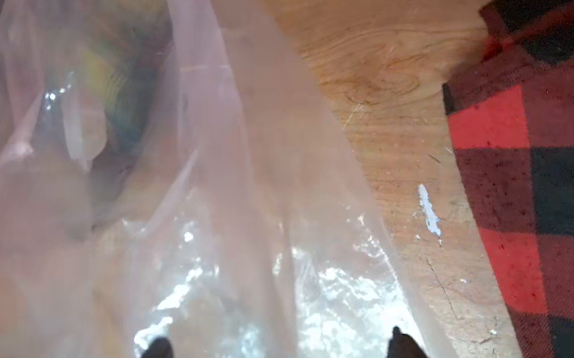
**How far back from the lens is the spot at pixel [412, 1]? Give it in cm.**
22.3 cm

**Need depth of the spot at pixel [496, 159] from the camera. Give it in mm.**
200 mm

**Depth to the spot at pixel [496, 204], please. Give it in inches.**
8.0 in

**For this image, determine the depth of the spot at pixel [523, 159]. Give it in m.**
0.193 m

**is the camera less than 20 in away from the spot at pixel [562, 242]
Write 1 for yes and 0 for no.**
1

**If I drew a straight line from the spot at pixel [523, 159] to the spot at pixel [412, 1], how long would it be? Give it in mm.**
100 mm

